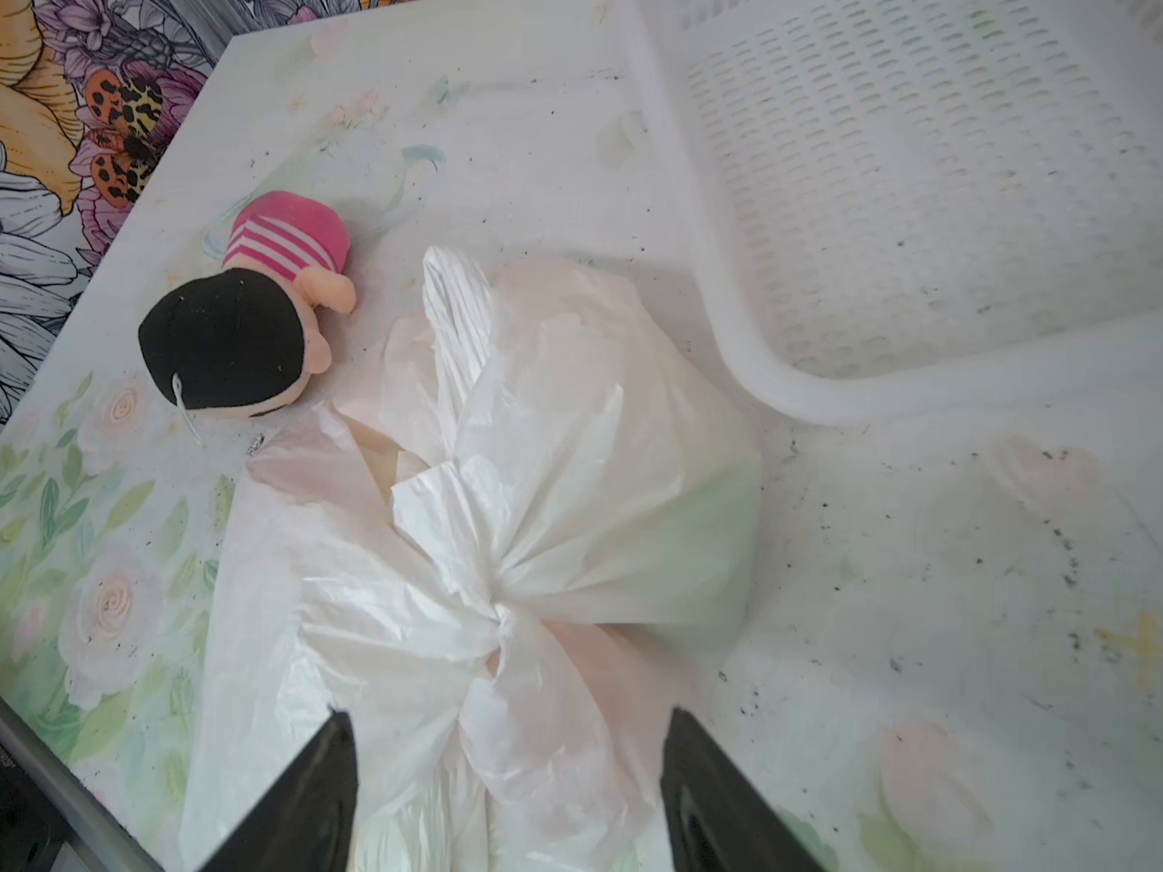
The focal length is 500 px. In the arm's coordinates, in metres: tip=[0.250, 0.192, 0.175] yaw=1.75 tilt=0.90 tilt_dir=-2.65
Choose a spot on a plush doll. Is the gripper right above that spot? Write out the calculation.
Plush doll: pixel (242, 331)
Going straight down, the gripper lands at: (585, 708)
Gap right in the image ≈ -0.210 m
Gap up in the image ≈ 0.194 m
Image right, in the arm's axes = (cos(yaw), sin(yaw)) = (cos(1.75), sin(1.75)) = (-0.178, 0.984)
Image up, in the arm's axes = (-sin(yaw), cos(yaw)) = (-0.984, -0.178)
Move = gap right × image right + gap up × image up = -0.210 × (-0.178, 0.984) + 0.194 × (-0.984, -0.178) = (-0.154, -0.241) m
Goal = tip + move = (0.250, 0.192) + (-0.154, -0.241) = (0.096, -0.049) m
Length of the move = √((-0.154)² + (-0.241)²) = 0.286 m
Lined up (within 0.02 m)? 0.286 ≥ 0.02, so no
